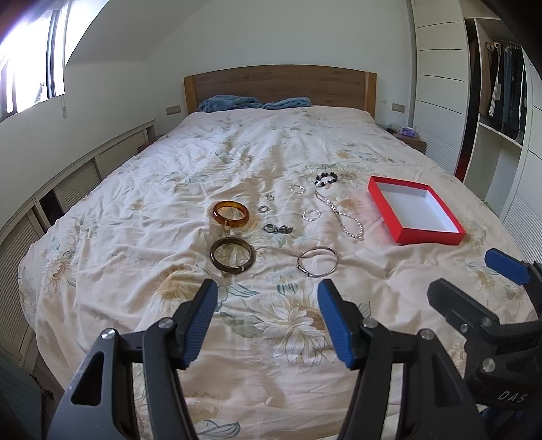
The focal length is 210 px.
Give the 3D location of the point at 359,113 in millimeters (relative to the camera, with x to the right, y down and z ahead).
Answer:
(746, -932, 1394)

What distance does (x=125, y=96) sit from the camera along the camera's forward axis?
1290 mm

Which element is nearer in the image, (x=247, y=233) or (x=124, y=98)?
(x=247, y=233)

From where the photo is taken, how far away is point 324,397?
164 millimetres

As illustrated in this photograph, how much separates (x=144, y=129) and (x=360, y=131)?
2.006 metres

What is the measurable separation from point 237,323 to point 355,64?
2.234m

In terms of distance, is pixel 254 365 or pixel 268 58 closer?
pixel 254 365

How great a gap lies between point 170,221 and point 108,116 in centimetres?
162.6

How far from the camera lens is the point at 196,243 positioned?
0.346 meters

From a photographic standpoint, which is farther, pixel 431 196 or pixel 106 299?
pixel 431 196

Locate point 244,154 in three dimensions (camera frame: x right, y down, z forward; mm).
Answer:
(-89, -272, 741)

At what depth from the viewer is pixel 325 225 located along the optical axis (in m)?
0.397

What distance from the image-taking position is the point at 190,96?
1647 millimetres

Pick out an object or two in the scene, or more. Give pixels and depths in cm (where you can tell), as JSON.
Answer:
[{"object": "dark olive bangle", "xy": [232, 255]}, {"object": "thin silver bangle", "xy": [317, 261]}, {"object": "amber bangle", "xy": [231, 214]}, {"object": "pearl necklace", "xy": [340, 216]}, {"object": "wooden headboard", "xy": [279, 86], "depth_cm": 160.0}, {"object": "empty red box", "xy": [415, 211], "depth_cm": 43.2}]

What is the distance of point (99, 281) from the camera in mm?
280

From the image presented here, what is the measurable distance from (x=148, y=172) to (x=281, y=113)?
1.051m

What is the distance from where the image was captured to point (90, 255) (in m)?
0.345

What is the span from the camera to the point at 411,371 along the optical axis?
0.051m
